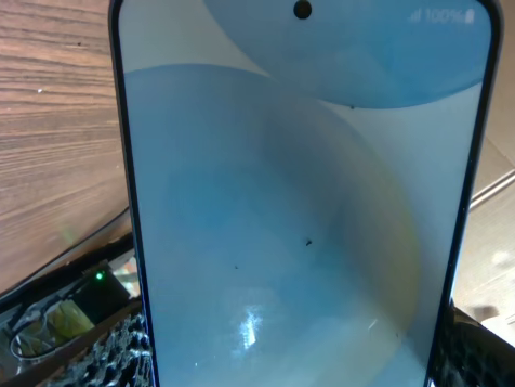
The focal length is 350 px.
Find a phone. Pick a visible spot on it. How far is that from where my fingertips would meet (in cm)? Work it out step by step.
Where the fingertips would meet: at (295, 320), depth ≈ 9.5 cm
Phone: at (303, 104), depth ≈ 7.2 cm
Ahead = object depth − fingertip depth = 7.2 − 9.5 = -2.3 cm
Right of the fingertips ≈ 0.2 cm
Down from the fingertips ≈ -5.2 cm
Straight-line distance = √(ahead² + right² + down²) = √((-2.3)² + 0.2² + (-5.2)²) = 5.7 cm
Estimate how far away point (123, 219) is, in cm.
50.6
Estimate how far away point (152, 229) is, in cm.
8.0
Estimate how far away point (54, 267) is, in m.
0.463
